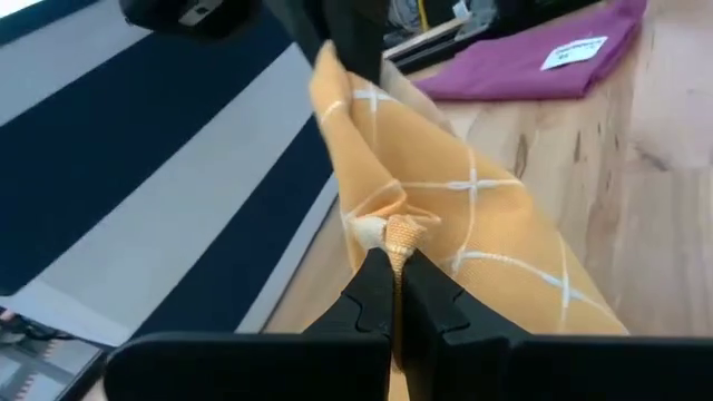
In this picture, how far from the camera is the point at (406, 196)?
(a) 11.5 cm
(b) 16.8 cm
a
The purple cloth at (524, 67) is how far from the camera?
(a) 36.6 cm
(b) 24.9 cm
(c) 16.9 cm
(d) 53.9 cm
a
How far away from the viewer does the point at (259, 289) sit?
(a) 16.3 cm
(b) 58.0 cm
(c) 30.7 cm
c
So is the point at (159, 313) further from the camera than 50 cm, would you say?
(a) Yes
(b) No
b
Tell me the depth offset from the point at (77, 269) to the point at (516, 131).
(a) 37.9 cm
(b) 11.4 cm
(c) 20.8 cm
b
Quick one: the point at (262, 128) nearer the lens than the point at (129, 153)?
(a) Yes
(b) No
b
